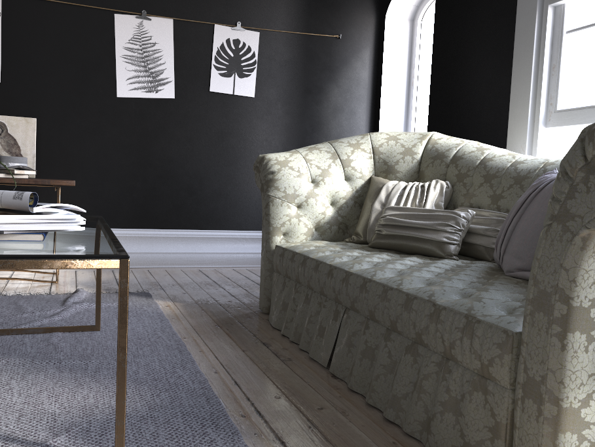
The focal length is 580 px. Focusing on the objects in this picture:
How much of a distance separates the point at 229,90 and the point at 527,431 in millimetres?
4215

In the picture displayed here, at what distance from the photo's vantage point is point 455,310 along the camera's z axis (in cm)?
171

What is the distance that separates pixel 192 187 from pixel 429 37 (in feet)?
8.51

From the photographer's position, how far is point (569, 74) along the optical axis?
11.1 ft

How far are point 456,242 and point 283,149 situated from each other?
9.43ft

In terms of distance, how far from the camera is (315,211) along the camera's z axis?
343 centimetres

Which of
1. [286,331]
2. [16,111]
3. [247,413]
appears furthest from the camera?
[16,111]

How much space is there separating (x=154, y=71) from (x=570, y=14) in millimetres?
3159

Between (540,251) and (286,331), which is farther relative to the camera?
(286,331)

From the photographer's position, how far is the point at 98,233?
201 centimetres

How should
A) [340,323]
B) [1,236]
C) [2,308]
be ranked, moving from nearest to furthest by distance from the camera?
[1,236] → [340,323] → [2,308]

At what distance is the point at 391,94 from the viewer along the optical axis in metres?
5.58

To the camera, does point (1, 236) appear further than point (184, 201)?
No

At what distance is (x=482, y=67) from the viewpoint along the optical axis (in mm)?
4150

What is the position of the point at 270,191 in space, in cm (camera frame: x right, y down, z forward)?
(-16, -18, 339)

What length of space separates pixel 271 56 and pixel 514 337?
4.22m

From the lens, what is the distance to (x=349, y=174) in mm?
3520

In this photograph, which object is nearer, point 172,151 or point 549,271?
point 549,271

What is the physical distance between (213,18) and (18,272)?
8.53ft

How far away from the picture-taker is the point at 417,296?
1.91 metres

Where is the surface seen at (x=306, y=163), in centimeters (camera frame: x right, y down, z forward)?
(5, -36, 348)

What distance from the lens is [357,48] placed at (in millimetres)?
5514

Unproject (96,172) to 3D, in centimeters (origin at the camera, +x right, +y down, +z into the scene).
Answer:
(-164, -41, 477)
